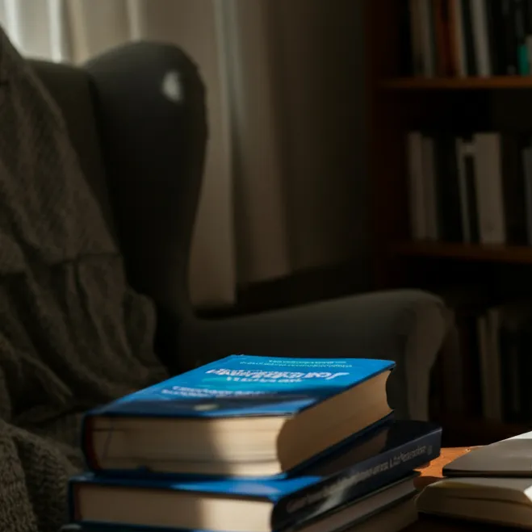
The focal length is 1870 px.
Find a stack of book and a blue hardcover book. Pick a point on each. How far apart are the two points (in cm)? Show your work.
Stack of book: pixel (243, 478), depth ~ 107.7 cm
Blue hardcover book: pixel (257, 493), depth ~ 105.1 cm
Difference in the image plane ~ 1.3 cm
Depth difference = 107.7 - 105.1 = 2.6 cm
Total distance = sqrt(difference in the image plane**2 + depth difference**2) = sqrt(1.3**2 + 2.6**2) = 2.9 cm
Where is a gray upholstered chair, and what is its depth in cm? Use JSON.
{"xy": [162, 217], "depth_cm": 235.6}
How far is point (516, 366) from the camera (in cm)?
303.0
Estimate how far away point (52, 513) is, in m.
1.661
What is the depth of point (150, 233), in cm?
236.3
